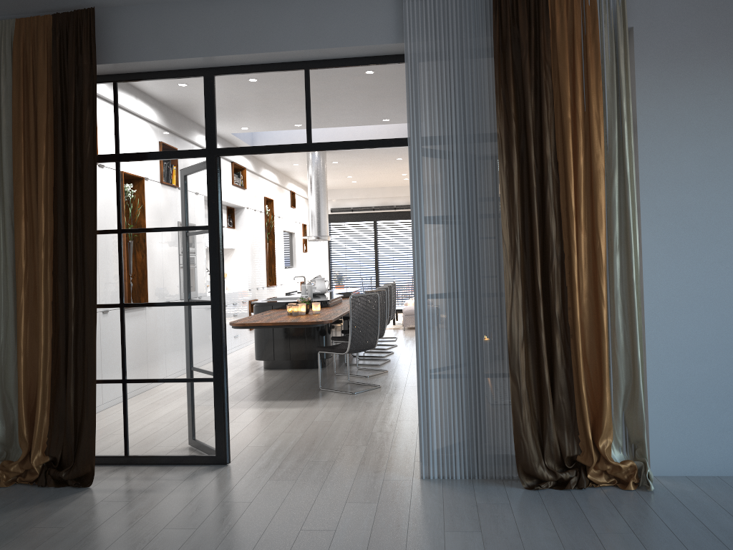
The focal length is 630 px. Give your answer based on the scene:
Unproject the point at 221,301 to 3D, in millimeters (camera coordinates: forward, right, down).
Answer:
(4294, -981, 289)

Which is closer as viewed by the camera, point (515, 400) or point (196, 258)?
point (515, 400)

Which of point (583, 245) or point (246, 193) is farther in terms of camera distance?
point (246, 193)

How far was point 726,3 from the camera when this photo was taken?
3773 mm

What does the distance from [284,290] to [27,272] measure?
9.61 meters

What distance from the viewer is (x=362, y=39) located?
13.1 ft

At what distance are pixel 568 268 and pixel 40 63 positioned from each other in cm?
361

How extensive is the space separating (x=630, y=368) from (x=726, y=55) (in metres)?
1.94

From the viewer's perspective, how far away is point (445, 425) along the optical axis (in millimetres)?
3897

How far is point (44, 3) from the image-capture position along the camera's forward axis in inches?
161

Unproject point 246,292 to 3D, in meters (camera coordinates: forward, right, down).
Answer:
(10.95, -2.07, 0.59)

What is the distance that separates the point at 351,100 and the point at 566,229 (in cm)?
162

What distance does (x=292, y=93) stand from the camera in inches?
168

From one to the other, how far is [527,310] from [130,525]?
248cm

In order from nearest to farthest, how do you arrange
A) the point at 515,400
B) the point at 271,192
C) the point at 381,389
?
the point at 515,400
the point at 381,389
the point at 271,192

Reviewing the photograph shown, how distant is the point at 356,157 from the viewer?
39.5 ft

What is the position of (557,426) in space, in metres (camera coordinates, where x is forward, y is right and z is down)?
(3.73, 1.12, 0.99)

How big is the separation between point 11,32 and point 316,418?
371 centimetres

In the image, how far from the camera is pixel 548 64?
380 cm

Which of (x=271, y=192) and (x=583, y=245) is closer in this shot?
(x=583, y=245)

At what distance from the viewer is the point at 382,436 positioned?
488 centimetres

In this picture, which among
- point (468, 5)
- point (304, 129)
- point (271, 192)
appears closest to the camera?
point (468, 5)

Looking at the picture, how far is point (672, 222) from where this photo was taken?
12.5 ft
